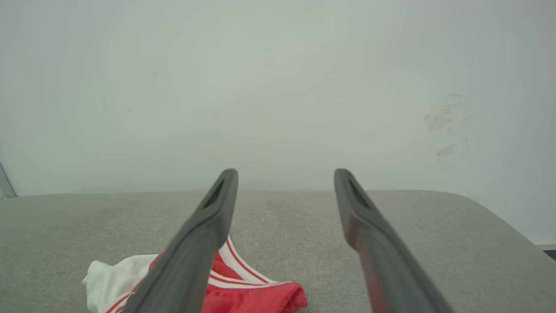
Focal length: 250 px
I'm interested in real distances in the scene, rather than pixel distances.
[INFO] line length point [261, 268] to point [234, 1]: 57 cm
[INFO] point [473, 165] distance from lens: 63 cm
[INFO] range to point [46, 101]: 70 cm
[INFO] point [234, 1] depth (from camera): 57 cm
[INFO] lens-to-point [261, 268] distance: 30 cm
